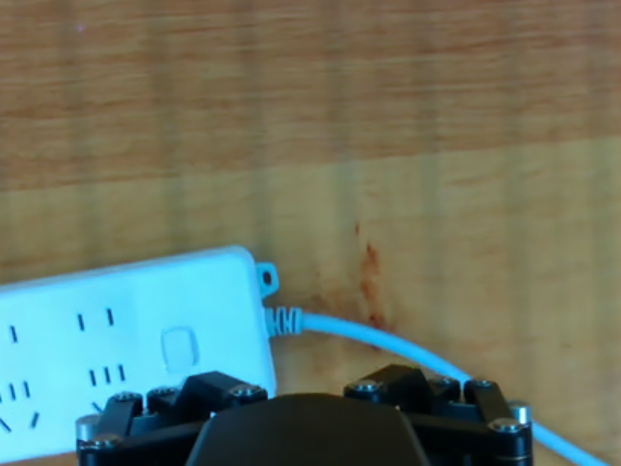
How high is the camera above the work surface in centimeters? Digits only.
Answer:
31.9
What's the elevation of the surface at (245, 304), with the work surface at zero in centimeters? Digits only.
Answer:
2.4
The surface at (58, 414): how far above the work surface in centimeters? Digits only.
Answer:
2.9
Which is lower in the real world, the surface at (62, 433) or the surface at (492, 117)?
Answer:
surface at (492, 117)
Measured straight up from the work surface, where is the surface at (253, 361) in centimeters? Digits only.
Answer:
2.5
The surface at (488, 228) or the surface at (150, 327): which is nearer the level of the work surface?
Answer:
surface at (488, 228)
